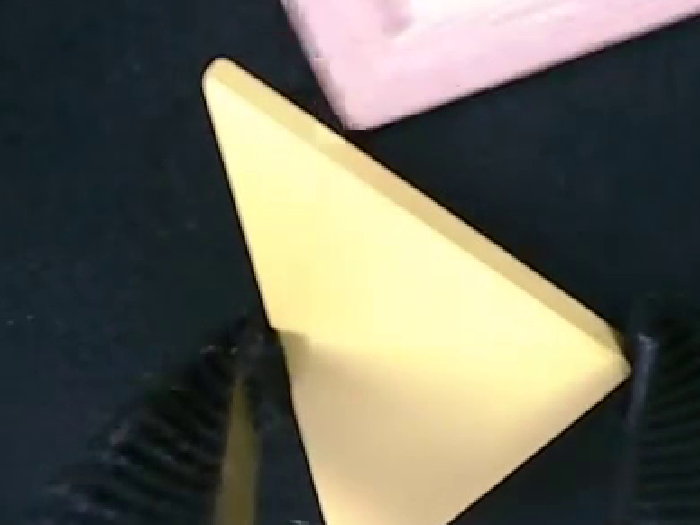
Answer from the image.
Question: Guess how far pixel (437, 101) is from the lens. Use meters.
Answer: Around 0.115 meters.

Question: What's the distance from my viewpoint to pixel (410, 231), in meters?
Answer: Depth: 0.114 meters.

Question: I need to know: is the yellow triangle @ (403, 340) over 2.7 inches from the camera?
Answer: yes

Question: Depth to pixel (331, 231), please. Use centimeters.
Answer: Looks like 11.6 centimeters.

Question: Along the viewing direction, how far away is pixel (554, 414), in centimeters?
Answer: Pixel (554, 414) sits about 12.6 centimeters away.

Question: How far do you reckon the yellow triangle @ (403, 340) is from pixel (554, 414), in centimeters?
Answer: The distance is about 2.6 centimeters.

